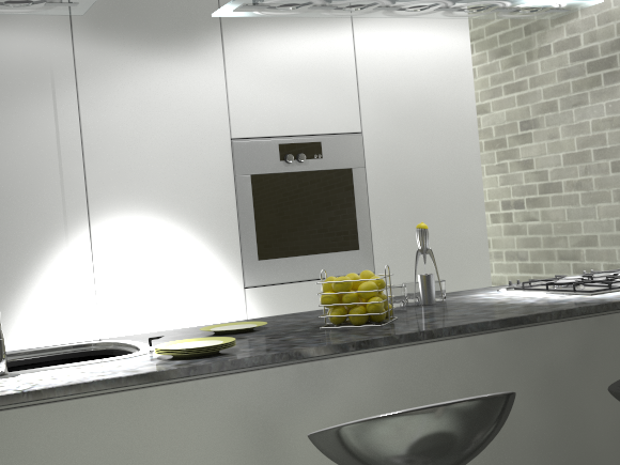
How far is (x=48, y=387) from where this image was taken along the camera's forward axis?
85.0 inches

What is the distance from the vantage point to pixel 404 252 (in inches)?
189

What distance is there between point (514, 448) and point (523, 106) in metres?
4.02

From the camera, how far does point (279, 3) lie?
3163 mm

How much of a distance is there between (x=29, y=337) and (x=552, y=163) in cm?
363

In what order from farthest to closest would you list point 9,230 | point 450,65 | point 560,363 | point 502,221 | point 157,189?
1. point 502,221
2. point 450,65
3. point 157,189
4. point 9,230
5. point 560,363

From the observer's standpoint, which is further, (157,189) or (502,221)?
(502,221)

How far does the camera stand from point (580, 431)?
9.30ft

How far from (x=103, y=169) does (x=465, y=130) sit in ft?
6.36

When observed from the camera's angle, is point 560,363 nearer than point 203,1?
Yes

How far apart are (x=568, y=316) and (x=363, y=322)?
60 centimetres

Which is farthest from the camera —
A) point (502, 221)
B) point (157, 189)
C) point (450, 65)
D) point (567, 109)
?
point (502, 221)

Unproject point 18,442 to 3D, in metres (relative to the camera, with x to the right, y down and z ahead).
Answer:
(-0.66, 0.47, 2.12)

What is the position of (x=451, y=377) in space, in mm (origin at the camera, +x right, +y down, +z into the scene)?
(391, 402, 2640)

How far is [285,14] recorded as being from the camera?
334 centimetres

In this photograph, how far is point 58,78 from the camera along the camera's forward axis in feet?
13.3

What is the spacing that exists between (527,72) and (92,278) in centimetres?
348

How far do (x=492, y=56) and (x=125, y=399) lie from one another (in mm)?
4980

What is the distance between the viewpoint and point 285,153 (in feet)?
14.8

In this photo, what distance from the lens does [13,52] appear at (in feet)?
13.1

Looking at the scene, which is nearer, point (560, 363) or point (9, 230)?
point (560, 363)

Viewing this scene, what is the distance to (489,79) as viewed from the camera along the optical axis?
6.68 m

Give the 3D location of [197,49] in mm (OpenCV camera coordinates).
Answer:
(-520, -842, 4350)
